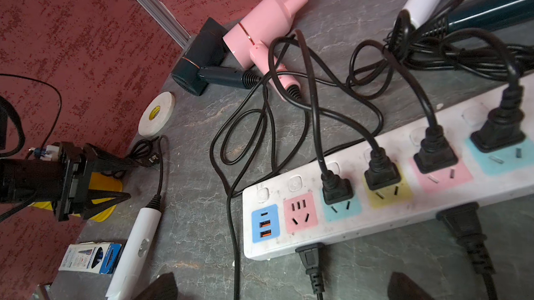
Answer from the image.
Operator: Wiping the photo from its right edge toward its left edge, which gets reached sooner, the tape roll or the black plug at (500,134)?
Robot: the black plug
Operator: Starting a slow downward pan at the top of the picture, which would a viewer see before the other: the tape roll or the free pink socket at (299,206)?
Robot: the tape roll
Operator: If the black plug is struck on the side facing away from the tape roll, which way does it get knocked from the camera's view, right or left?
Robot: left
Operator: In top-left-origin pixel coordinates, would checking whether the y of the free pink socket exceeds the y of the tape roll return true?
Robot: yes
